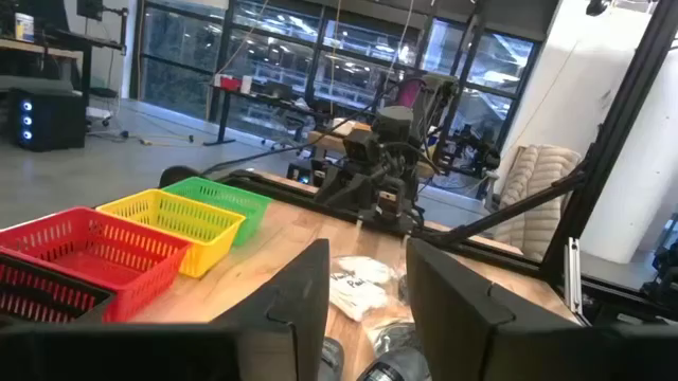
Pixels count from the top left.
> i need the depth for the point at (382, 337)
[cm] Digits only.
38.2
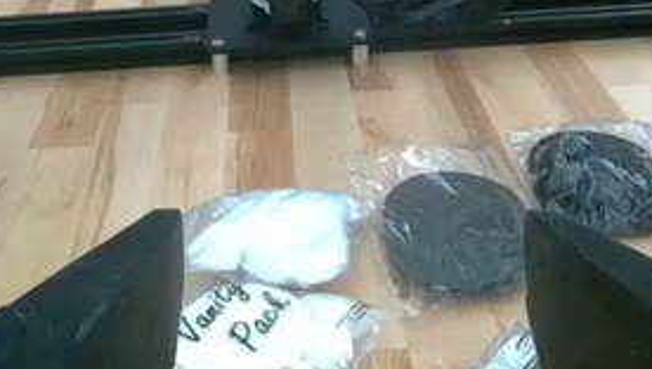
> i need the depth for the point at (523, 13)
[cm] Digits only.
60.2
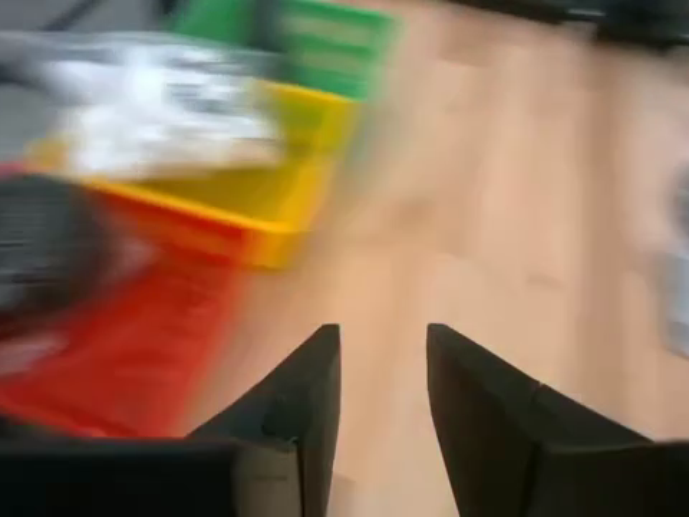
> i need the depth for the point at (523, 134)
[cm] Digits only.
36.9
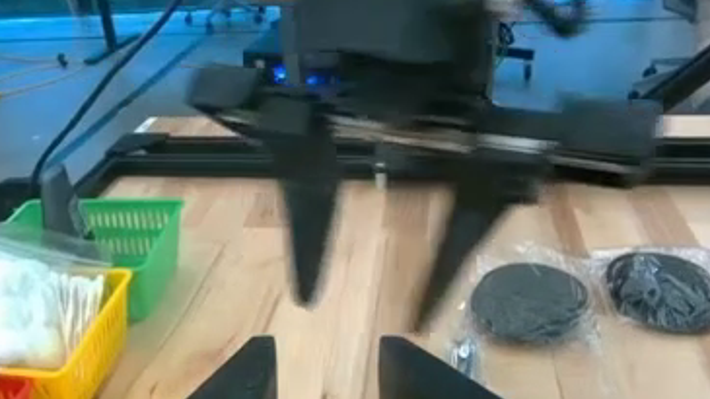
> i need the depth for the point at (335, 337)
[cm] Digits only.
45.6
